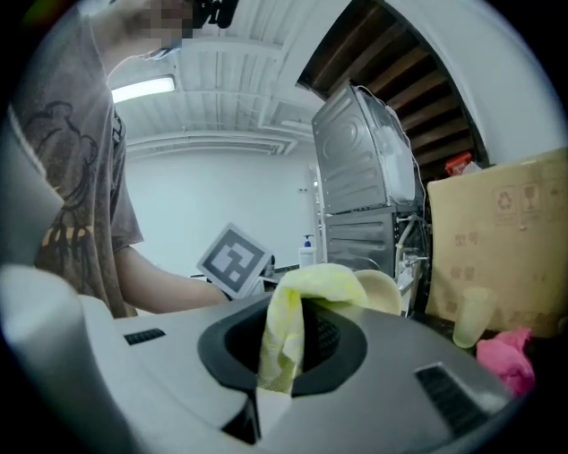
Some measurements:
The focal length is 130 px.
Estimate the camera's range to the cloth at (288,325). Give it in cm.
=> ~6.9 cm
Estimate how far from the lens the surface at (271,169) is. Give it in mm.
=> ~2328 mm
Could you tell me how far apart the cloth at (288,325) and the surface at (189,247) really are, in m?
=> ~2.310 m
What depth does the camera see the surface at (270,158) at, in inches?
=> ~91.6 in
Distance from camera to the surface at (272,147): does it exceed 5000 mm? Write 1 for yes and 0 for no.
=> 0
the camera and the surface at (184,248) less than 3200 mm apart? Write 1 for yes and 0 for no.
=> 1
